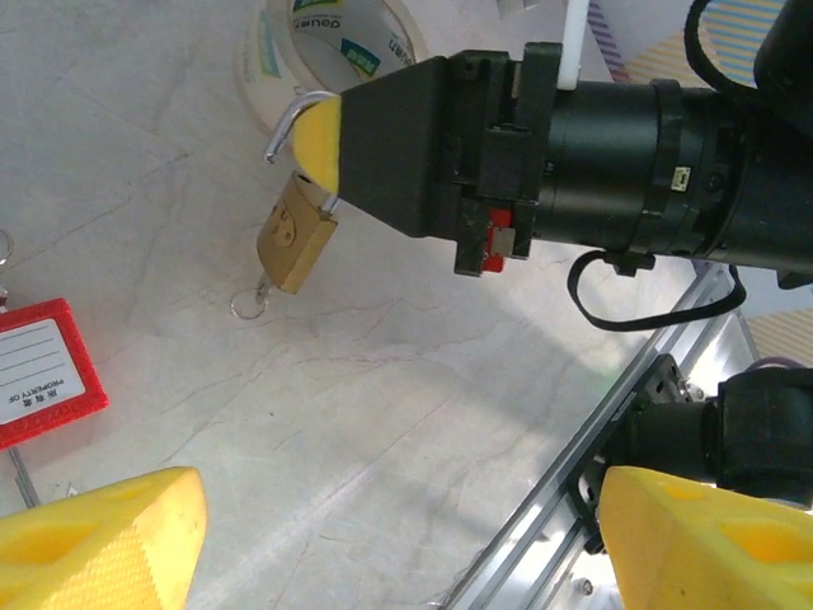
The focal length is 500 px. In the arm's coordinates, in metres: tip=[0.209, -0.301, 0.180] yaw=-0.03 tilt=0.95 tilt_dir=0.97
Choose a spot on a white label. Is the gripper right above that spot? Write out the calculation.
White label: at (38, 369)
Where the gripper would land: (179, 475)
Offset right in the image ≈ -0.058 m
Offset up in the image ≈ 0.038 m
Image right, in the arm's axes = (cos(yaw), sin(yaw)) = (cos(-0.03), sin(-0.03)) = (1.000, -0.030)
Image up, in the arm's axes = (-sin(yaw), cos(yaw)) = (0.030, 1.000)
Move = offset right × image right + offset up × image up = -0.058 × (1.000, -0.030) + 0.038 × (0.030, 1.000) = (-0.057, 0.040) m
New position = tip + move = (0.209, -0.301) + (-0.057, 0.040) = (0.152, -0.261) m
Distance to move = √((-0.057)² + 0.040²) = 0.070 m
Lined up (within 0.02 m)? 0.070 ≥ 0.02, so no
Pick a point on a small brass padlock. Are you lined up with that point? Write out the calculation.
Small brass padlock: at (296, 235)
Where the gripper would land: (179, 475)
Offset right in the image ≈ 0.022 m
Offset up in the image ≈ 0.099 m
Image right, in the arm's axes = (cos(yaw), sin(yaw)) = (cos(-0.03), sin(-0.03)) = (1.000, -0.030)
Image up, in the arm's axes = (-sin(yaw), cos(yaw)) = (0.030, 1.000)
Move = offset right × image right + offset up × image up = 0.022 × (1.000, -0.030) + 0.099 × (0.030, 1.000) = (0.025, 0.098) m
New position = tip + move = (0.209, -0.301) + (0.025, 0.098) = (0.234, -0.203) m
Distance to move = √(0.025² + 0.098²) = 0.101 m
Lined up (within 0.02 m)? 0.101 ≥ 0.02, so no
